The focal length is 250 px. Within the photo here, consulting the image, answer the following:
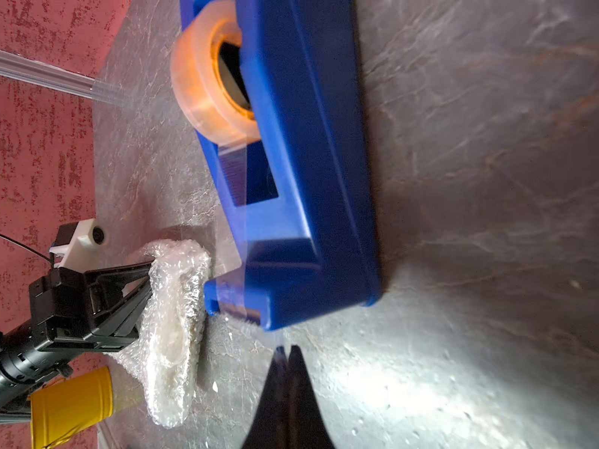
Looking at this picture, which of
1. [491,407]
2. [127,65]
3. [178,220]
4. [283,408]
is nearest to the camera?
[283,408]

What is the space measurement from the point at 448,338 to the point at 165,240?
0.303m

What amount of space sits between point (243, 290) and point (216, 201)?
5.99 inches

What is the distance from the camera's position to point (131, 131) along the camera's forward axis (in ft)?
1.279

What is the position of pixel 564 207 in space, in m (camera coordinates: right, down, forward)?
(0.084, -0.005, 0.086)

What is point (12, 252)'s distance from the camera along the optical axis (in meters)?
0.491

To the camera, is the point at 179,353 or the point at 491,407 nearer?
the point at 491,407

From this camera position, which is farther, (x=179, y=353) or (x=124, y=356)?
(x=124, y=356)

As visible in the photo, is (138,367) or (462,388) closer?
(462,388)

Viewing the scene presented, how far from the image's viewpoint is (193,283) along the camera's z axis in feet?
0.748

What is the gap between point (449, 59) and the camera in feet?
0.339

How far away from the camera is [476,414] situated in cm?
10.4

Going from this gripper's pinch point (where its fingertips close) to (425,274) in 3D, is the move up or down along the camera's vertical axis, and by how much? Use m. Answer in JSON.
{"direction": "up", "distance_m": 0.029}

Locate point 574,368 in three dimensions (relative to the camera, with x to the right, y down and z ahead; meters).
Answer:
(0.088, 0.043, 0.087)

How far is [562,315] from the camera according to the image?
0.088 m

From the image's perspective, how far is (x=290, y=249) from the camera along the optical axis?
0.102 meters

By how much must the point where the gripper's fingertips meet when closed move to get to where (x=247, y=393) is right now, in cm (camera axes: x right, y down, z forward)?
(-3.7, 7.7, 10.6)

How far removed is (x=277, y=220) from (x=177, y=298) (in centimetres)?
17.3

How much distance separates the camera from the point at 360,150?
120 millimetres

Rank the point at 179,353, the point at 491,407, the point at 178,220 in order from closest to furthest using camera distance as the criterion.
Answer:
the point at 491,407 < the point at 179,353 < the point at 178,220

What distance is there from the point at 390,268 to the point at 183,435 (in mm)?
317

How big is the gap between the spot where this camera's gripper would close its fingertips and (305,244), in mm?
43

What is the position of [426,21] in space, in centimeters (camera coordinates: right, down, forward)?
(5.3, -7.9, 10.8)

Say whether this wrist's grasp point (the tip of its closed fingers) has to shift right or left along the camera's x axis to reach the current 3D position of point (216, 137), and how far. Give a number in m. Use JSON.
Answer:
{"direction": "left", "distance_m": 0.028}

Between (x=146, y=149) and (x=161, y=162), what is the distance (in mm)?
61

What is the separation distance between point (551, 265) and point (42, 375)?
1.292ft

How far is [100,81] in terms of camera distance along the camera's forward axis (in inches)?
20.87
